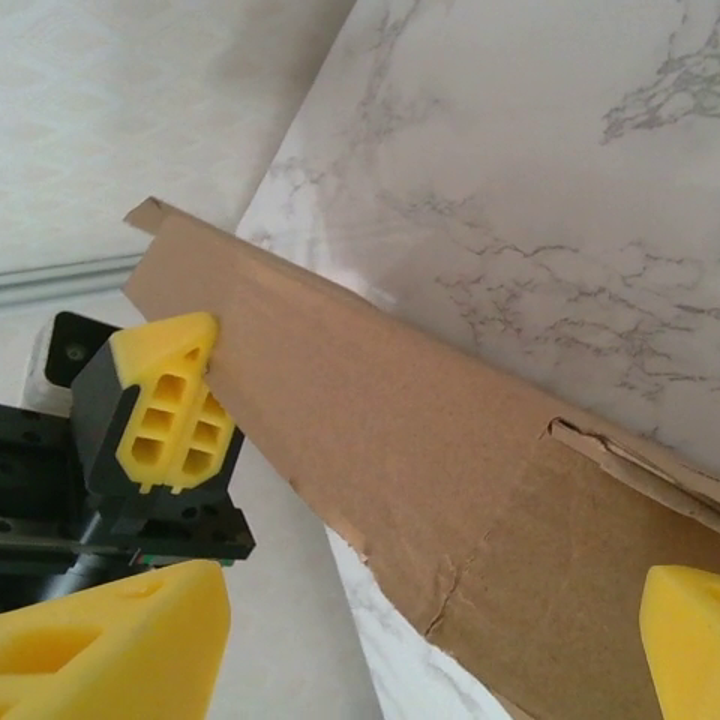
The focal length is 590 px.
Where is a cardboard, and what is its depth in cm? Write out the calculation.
Pixel: (507, 516)
Edge pixels: (415, 626), (534, 387)
Size in pixels = sqrt((534 - 415)**2 + (626 - 387)**2) = 267 px
Physical size ~ 6.0 cm
Distance from the camera = focal length * physical size / size in pixels = 590 * 6.0 / 267 = 13.3 cm
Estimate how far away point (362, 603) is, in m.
0.667
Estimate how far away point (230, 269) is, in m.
0.226
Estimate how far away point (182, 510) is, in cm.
22.2
